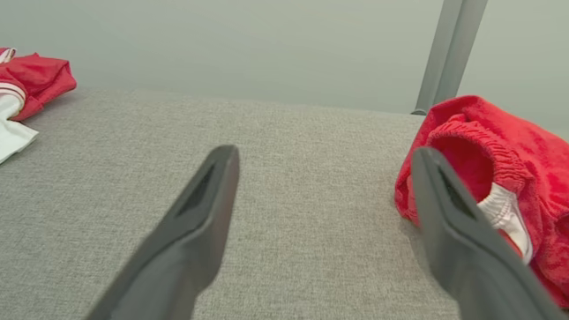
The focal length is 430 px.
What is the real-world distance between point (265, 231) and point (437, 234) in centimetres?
19.8

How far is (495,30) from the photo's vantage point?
0.691 meters

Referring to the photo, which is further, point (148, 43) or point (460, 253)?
point (148, 43)

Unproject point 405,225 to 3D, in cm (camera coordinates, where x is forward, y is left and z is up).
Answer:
(29.0, -8.2, -4.4)

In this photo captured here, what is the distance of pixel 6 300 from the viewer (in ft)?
0.735

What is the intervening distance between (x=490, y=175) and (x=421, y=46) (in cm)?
53.2

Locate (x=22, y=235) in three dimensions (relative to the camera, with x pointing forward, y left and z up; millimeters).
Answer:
(259, 152, -44)

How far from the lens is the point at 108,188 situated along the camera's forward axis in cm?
29.9

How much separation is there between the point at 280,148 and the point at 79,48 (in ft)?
1.702

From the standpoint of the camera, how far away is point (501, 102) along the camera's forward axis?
2.487 feet

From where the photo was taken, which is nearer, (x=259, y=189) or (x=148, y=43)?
(x=259, y=189)

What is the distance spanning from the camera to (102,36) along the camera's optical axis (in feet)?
2.317

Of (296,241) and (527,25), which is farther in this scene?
(527,25)

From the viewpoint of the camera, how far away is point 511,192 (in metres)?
0.208

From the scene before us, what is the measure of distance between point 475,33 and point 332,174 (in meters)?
0.512

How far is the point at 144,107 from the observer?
413 mm

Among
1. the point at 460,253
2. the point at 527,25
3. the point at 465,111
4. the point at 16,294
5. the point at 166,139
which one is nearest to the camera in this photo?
the point at 460,253

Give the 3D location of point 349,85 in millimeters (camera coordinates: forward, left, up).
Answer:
(743, -116, 130)

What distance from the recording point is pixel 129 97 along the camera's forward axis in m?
0.437

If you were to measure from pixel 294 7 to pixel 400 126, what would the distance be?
13.16 inches

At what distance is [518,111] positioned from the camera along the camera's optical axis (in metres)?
0.766

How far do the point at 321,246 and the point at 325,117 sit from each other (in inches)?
7.37

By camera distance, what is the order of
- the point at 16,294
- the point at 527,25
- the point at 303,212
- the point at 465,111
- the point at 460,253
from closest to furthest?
the point at 460,253 < the point at 16,294 < the point at 465,111 < the point at 303,212 < the point at 527,25
